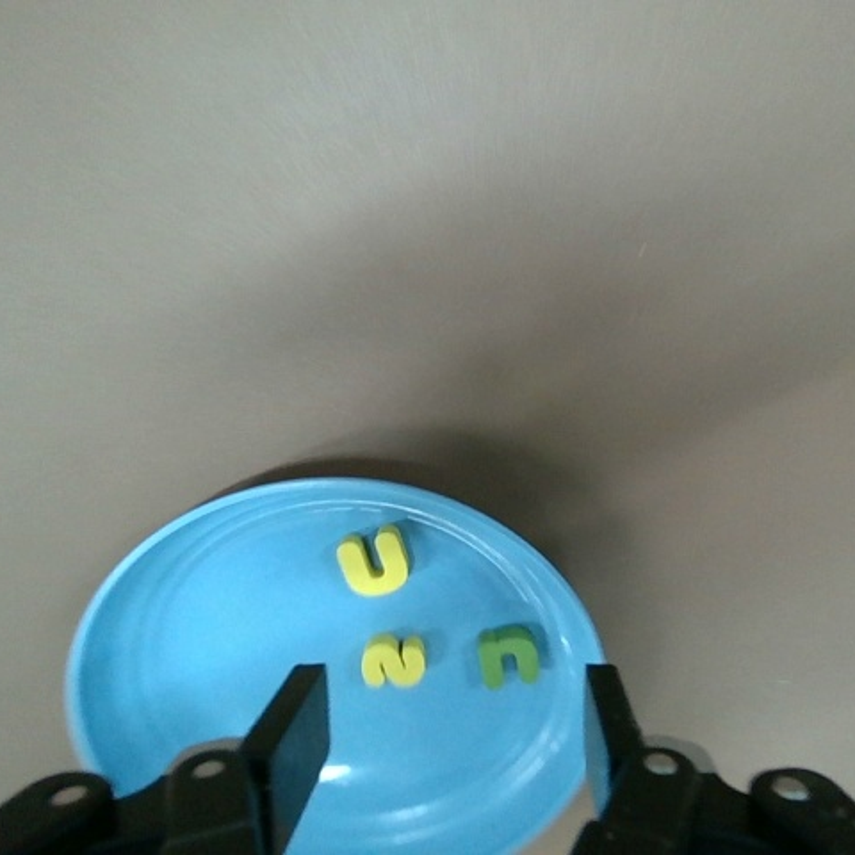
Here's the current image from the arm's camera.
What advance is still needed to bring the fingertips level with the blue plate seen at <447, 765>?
About 13 cm.

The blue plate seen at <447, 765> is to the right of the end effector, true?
No.

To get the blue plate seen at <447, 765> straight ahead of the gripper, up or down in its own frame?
Down.

